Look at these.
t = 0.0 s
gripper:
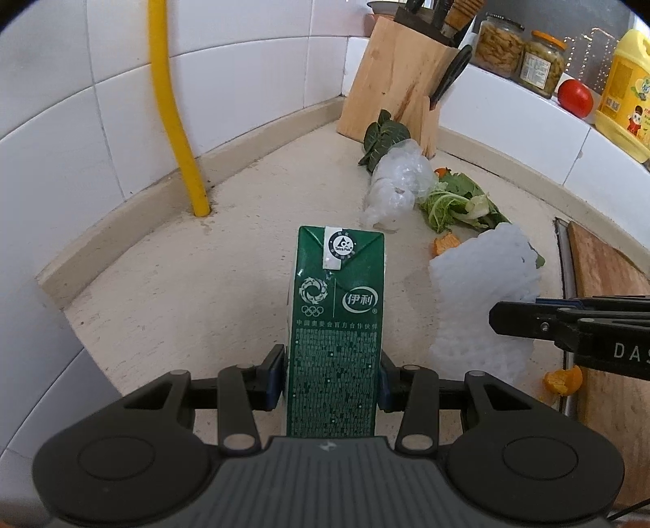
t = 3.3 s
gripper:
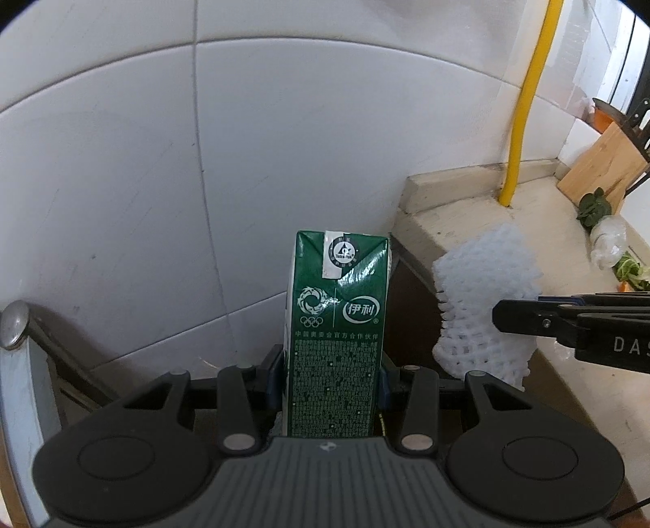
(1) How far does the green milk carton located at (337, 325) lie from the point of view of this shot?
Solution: Estimated at 12.0 cm.
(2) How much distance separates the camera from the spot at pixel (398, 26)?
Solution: Somewhere near 15.6 cm.
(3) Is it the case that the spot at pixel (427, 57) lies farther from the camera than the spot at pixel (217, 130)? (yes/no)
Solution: yes
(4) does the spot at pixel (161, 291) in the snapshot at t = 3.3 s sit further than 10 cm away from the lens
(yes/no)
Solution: yes
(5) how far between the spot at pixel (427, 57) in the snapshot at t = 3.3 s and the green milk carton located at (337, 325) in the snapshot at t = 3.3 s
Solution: roughly 22.9 cm
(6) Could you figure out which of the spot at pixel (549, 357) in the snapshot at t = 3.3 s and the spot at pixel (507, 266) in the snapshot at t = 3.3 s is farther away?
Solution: I think the spot at pixel (549, 357) in the snapshot at t = 3.3 s.
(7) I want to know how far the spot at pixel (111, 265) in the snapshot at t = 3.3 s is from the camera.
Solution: Maybe 17.8 cm.
